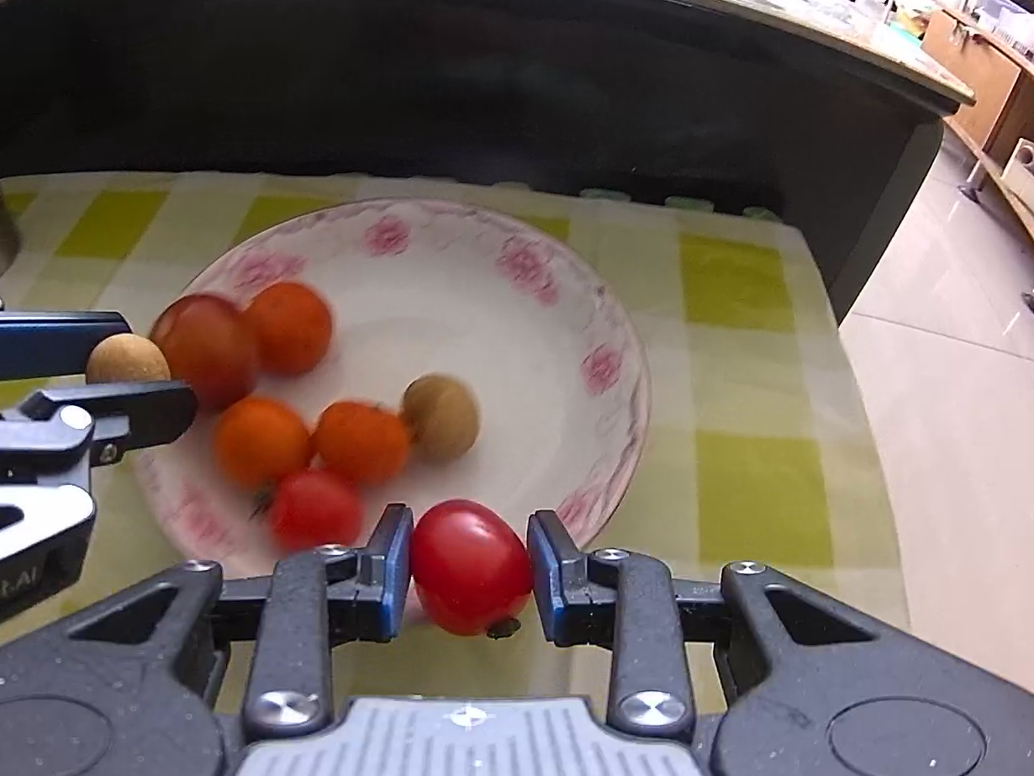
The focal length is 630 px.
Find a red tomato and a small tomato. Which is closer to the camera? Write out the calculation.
Red tomato: at (471, 565), depth ≈ 12.1 cm
Small tomato: at (315, 509), depth ≈ 17.6 cm
Depths: 12.1 < 17.6
Closer: red tomato
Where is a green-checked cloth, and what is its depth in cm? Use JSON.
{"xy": [740, 290], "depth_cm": 27.0}
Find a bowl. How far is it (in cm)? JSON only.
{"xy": [462, 273], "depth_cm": 25.8}
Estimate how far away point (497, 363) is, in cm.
23.9
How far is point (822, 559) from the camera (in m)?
0.19
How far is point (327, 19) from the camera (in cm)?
24.9
